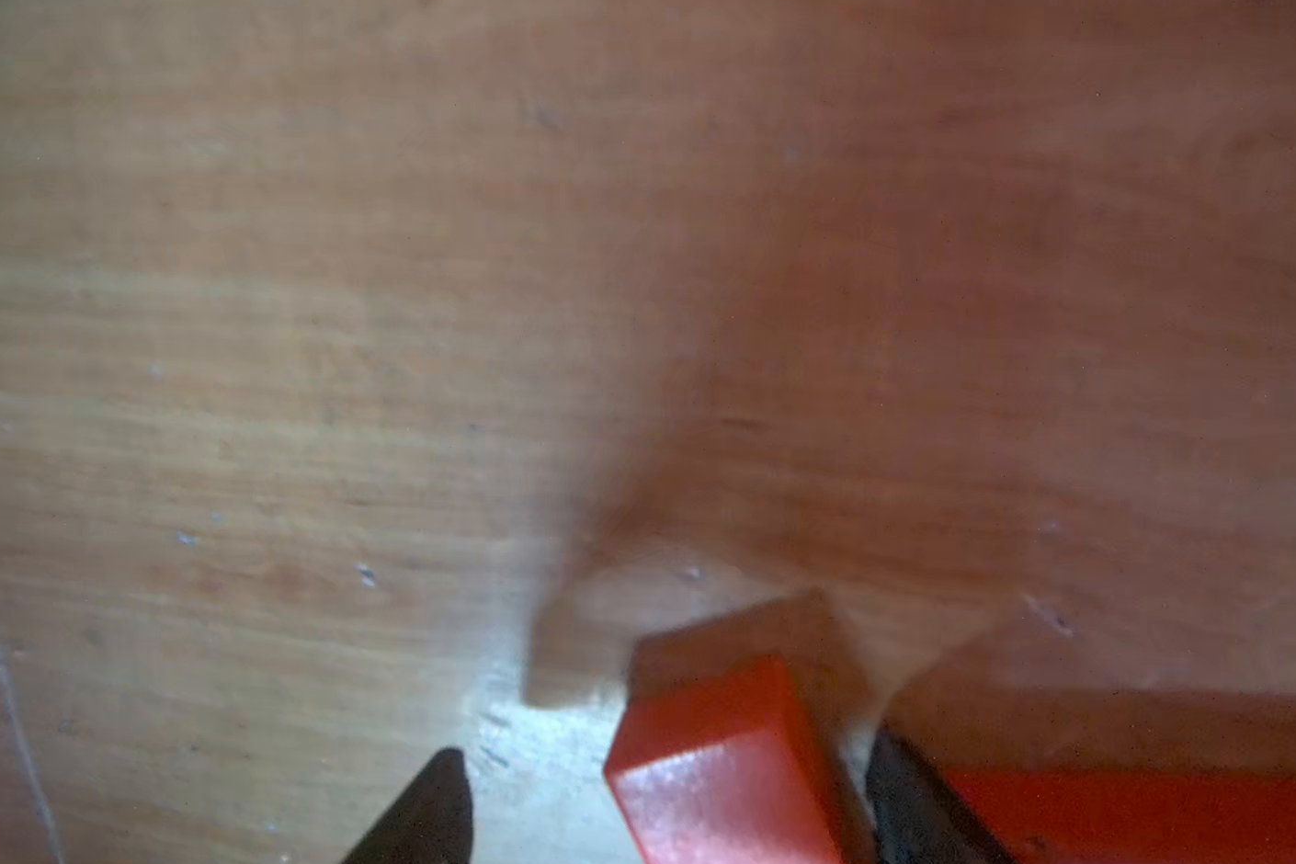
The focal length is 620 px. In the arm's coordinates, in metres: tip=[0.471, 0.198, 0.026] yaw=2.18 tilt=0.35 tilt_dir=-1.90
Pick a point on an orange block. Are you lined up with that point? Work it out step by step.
Orange block: at (719, 775)
Going straight down, the gripper lands at: (678, 784)
Error right in the image ≈ 0.007 m
Error up in the image ≈ 0.007 m
Image right, in the arm's axes = (cos(yaw), sin(yaw)) = (cos(2.18), sin(2.18)) = (-0.572, 0.820)
Image up, in the arm's axes = (-sin(yaw), cos(yaw)) = (-0.820, -0.572)
Move = error right * image right + error up * image up = 0.007 * (-0.572, 0.820) + 0.007 * (-0.820, -0.572) = (-0.010, 0.002) m
Target = tip + move = (0.471, 0.198) + (-0.010, 0.002) = (0.461, 0.200) m
Distance to move = sqrt((-0.010)^2 + 0.002^2) = 0.010 m
Lined up (within 0.02 m)? 0.010 < 0.02, so yes
